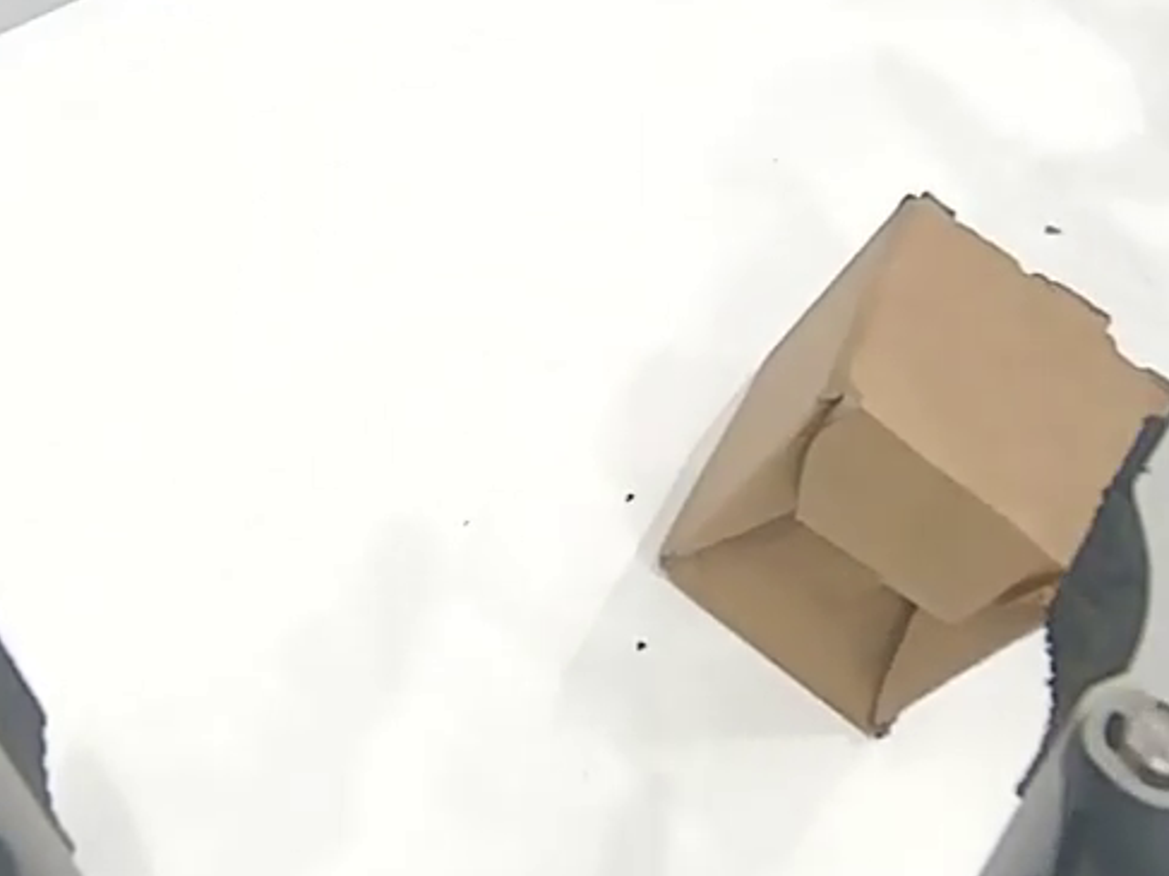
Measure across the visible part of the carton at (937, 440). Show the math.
Real span ≈ 11.6 cm
Edges: (778, 666), (1050, 282)
Apparent span = √((1050 − 778)² + (666 − 282)²) = 471 px
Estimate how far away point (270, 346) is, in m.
0.301
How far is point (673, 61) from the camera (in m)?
0.402
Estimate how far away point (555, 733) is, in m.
0.272
